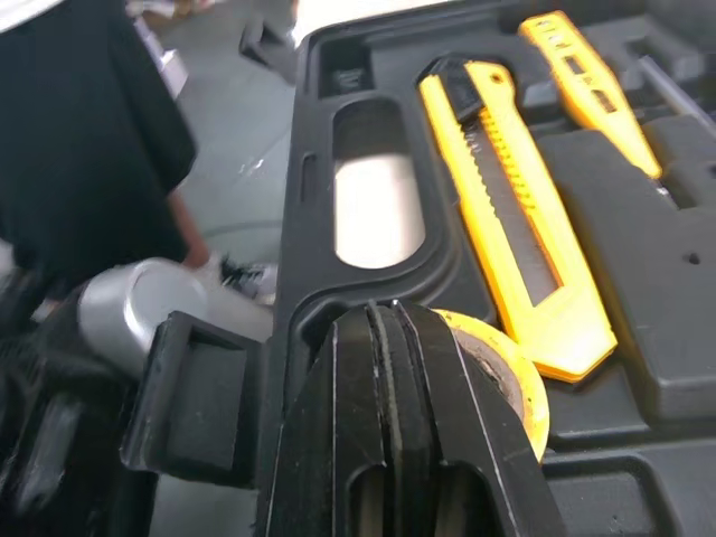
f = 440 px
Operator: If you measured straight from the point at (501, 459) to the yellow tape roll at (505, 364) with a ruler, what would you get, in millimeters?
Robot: 39
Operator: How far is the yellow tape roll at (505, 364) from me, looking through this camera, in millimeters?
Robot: 94
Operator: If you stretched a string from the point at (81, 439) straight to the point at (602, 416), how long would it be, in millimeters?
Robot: 253
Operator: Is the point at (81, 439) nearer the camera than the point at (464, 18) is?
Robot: no
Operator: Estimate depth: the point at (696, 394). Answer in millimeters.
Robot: 88
